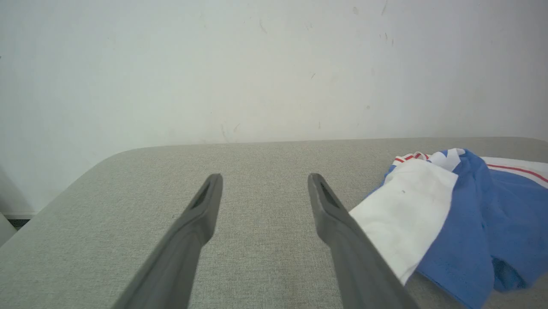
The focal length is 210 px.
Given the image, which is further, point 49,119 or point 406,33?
point 49,119

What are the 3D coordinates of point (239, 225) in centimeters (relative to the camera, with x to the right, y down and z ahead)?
(-3.7, 8.7, 24.6)

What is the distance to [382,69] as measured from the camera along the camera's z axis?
0.518 m

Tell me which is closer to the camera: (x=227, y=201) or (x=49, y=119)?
(x=227, y=201)

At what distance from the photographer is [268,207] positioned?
0.269 m

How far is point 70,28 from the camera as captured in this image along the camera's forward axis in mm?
457

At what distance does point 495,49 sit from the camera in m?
0.494

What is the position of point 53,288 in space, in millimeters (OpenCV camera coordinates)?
(-220, 138, 196)

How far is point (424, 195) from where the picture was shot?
175mm

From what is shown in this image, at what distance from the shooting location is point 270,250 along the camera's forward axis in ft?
0.710

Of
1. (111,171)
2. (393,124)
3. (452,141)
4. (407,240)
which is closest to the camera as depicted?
(407,240)

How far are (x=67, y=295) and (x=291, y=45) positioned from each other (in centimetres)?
54.2

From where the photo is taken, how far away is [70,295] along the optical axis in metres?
0.190

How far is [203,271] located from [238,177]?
15.2 centimetres

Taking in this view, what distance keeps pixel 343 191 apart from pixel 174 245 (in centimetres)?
26.0

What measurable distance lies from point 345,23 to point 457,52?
0.297 metres

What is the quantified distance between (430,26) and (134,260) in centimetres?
69.9

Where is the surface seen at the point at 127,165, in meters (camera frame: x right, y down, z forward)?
(-0.281, 0.030, 0.405)

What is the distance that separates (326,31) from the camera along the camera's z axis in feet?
1.557

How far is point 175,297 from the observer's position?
5.9 centimetres

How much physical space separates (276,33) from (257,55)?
0.208ft

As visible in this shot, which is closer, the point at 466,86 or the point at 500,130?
the point at 466,86

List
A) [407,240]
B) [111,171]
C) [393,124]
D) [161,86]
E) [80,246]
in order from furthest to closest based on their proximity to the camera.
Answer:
[393,124]
[161,86]
[111,171]
[80,246]
[407,240]
